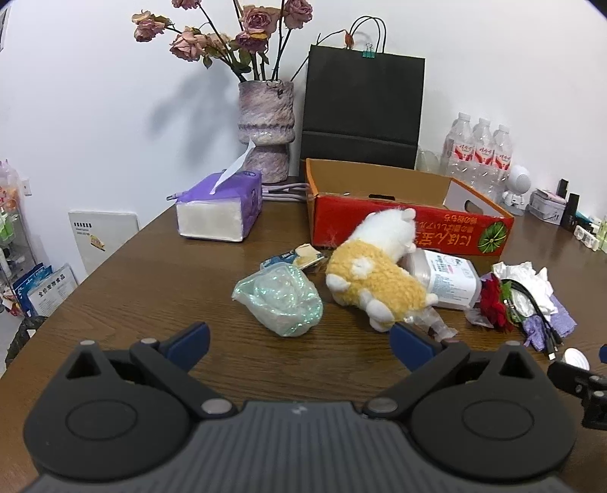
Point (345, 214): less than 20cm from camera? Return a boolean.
false
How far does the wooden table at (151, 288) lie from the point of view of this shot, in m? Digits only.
0.299
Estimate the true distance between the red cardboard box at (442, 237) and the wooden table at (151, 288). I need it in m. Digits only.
0.392
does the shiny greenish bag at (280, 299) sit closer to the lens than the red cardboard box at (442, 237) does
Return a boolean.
true
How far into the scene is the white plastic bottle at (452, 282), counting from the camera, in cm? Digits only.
26.1
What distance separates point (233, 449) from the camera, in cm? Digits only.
4.4
